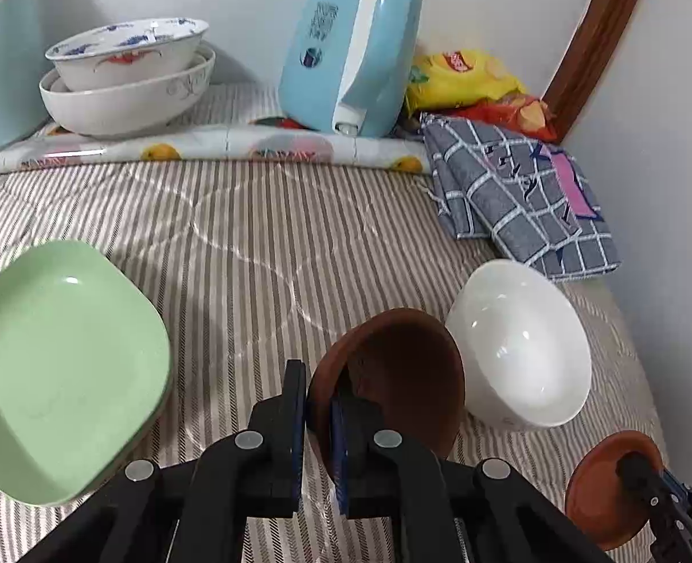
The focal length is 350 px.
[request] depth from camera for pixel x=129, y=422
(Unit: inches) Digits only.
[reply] 5.9
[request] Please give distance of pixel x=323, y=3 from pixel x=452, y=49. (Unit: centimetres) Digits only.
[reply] 26.2
